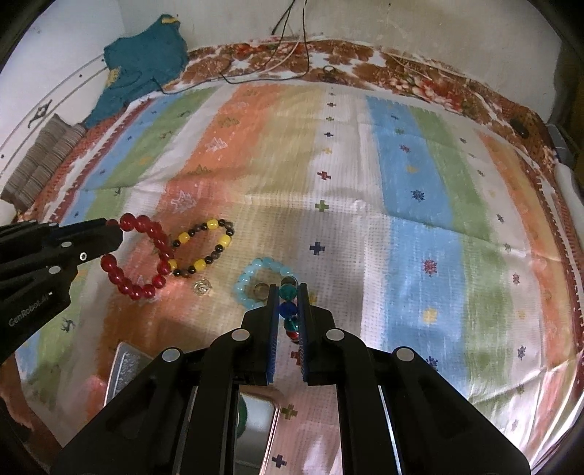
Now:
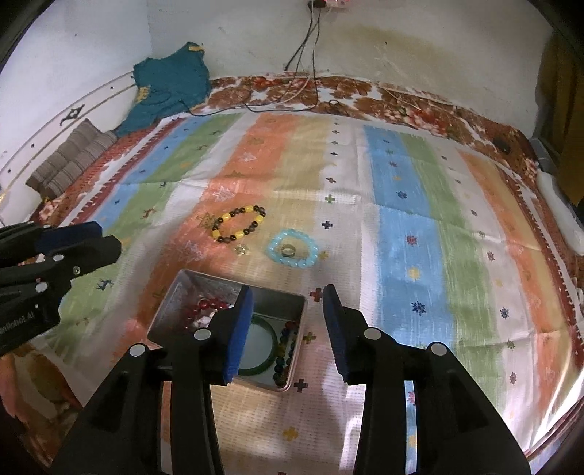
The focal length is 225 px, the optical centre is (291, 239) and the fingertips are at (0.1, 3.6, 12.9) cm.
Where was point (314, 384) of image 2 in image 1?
[294, 465]
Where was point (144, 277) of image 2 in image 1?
[98, 326]
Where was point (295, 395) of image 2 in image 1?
[273, 469]
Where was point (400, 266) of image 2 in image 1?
[414, 307]
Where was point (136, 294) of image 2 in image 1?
[93, 347]
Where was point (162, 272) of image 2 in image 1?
[115, 319]
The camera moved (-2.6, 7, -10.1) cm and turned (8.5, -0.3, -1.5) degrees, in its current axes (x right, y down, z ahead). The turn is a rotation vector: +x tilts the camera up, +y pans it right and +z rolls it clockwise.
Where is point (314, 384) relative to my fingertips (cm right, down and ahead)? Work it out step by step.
Match in image 1: (294, 465)
Lens distortion: too large to triangulate
Depth ~ 19.6 cm
Right of the camera ~ 2.4 cm
Down from the camera ~ 15.0 cm
Offset = (right, down, depth) - fingertips = (2.4, 15.0, 19.6) - (0.1, 3.6, 12.9) = (2.3, 11.4, 6.7) cm
Would the fingertips close on that exact spot? no
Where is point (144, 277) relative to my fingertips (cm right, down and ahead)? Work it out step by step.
Match in image 1: (98, 326)
Lens distortion: too large to triangulate
Depth ~ 27.2 cm
Right of the camera ~ -21.2 cm
Down from the camera ~ 5.6 cm
Offset = (right, down, depth) - fingertips = (-21.2, 5.6, 27.2) - (0.1, 3.6, 12.9) = (-21.3, 2.0, 14.3) cm
Would the fingertips close on that exact spot? no
